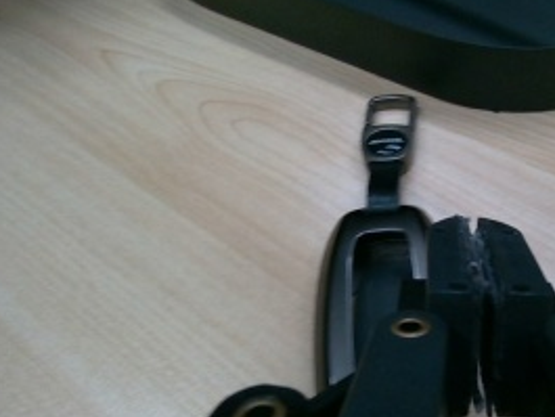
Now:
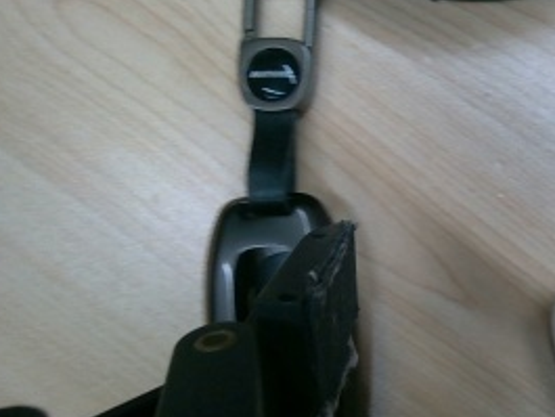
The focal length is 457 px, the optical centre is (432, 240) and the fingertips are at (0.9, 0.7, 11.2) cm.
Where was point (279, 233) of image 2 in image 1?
[390, 225]
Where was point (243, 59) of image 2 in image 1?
[366, 134]
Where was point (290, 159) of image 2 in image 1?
[397, 193]
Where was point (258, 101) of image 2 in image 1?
[375, 156]
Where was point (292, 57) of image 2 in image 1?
[400, 134]
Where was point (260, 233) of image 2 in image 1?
[375, 225]
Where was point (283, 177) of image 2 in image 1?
[393, 199]
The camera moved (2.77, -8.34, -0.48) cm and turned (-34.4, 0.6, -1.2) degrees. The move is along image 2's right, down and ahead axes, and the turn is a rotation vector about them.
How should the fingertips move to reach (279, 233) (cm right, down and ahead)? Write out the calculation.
In image 1: (390, 225)
Lens distortion: small
With the camera's turn undone = (390, 225) rotated by (34.4, -0.6, 1.2) degrees = (378, -97)
Disparity in y = -97 - 233 = -330 px
Pixels from centre = -97 - 240 = -337 px
Depth = (focal length * move down - pixels from centre * move ahead) / disparity = (457 * (-8.34) - (-337) * (-0.48)) / (-330) = (-3811.38 - 161.76) / (-330) = -3973.14 / (-330) = 12.0 cm
Right of the camera = (x - centre x) * depth / focal length = (279 - 432) * 12.0 / 457 = -4.0 cm
Down from the camera = (y - centre y) * depth / focal length = (233 - 240) * 12.0 / 457 = -0.2 cm
From the fingertips = (right, down, depth) - fingertips = (-4.0, -0.2, 12.0) - (0.9, 0.7, 11.2) = (-4.9, -0.9, 0.8) cm
Between the fingers? maybe
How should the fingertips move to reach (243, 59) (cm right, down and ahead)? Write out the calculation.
In image 1: (366, 134)
Lens distortion: small
With the camera's turn undone = (366, 134) rotated by (34.4, -0.6, 1.2) degrees = (338, -261)
Disparity in y = -261 - 59 = -320 px
Pixels from centre = -261 - 240 = -501 px
Depth = (focal length * move down - pixels from centre * move ahead) / disparity = (457 * (-8.34) - (-501) * (-0.48)) / (-320) = (-3811.38 - 240.48) / (-320) = -4051.86 / (-320) = 12.7 cm
Right of the camera = (x - centre x) * depth / focal length = (243 - 432) * 12.7 / 457 = -5.3 cm
Down from the camera = (y - centre y) * depth / focal length = (59 - 240) * 12.7 / 457 = -5.0 cm
From the fingertips = (right, down, depth) - fingertips = (-5.3, -5.0, 12.7) - (0.9, 0.7, 11.2) = (-6.2, -5.7, 1.5) cm
Between the fingers? no
